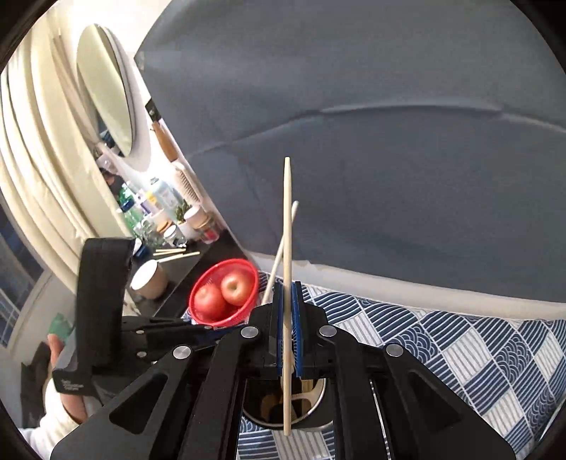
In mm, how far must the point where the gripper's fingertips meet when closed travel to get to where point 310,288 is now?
330

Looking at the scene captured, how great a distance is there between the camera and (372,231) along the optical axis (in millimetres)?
324

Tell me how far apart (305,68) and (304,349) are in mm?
262

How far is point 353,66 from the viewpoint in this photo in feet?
0.546

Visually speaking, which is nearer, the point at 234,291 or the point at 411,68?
the point at 411,68

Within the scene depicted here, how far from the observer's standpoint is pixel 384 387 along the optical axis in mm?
55

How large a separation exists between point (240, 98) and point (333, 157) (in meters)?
0.161

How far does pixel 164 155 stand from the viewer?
1.642ft

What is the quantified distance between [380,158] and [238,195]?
0.308 metres

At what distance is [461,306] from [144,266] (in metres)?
0.737

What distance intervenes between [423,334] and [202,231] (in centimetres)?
57.4

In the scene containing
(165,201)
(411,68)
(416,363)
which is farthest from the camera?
(165,201)

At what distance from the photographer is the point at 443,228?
240 millimetres

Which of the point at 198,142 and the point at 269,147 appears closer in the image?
the point at 269,147

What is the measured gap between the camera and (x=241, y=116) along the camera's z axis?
29.2 centimetres

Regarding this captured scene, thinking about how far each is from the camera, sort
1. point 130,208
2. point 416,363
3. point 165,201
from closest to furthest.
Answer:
point 416,363, point 165,201, point 130,208

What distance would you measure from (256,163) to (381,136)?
213mm

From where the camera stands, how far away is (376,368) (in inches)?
2.47

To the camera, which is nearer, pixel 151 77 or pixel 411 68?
pixel 411 68

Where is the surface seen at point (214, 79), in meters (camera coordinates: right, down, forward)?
(-0.106, -0.240, 0.262)

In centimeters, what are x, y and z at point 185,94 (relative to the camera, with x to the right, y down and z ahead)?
(-18.2, -26.1, 31.4)

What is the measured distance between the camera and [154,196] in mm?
662

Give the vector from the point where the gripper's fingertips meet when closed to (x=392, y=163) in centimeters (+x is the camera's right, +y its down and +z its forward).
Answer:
(12.9, -12.1, 9.7)

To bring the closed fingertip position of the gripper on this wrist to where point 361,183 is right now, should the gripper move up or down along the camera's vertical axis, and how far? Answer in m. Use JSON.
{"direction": "up", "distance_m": 0.105}

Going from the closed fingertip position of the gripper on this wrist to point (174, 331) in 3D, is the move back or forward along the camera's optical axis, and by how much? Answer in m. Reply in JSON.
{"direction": "forward", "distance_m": 0.030}

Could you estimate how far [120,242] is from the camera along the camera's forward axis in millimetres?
91

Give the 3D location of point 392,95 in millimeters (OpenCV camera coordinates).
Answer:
(112, -143, 168)
